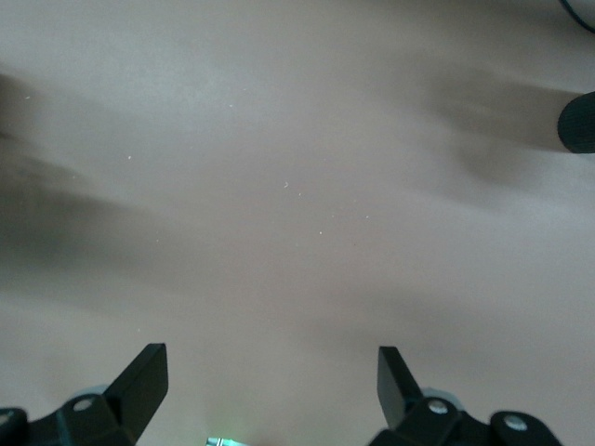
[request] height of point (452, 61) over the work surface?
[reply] 0.0 cm
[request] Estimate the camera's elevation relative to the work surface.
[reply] 61.3 cm
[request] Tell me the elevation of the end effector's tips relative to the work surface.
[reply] 46.0 cm
